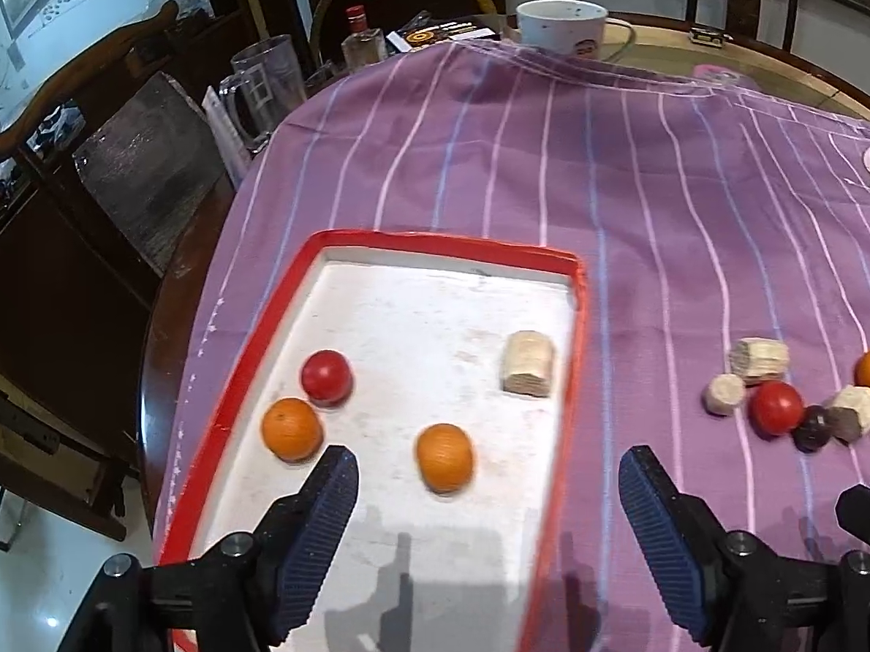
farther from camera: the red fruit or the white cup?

The white cup

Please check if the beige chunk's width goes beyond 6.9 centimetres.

Nope

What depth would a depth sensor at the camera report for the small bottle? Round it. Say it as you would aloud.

Fifty-three centimetres

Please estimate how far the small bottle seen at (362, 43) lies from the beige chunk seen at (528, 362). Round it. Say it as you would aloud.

Fifty-six centimetres

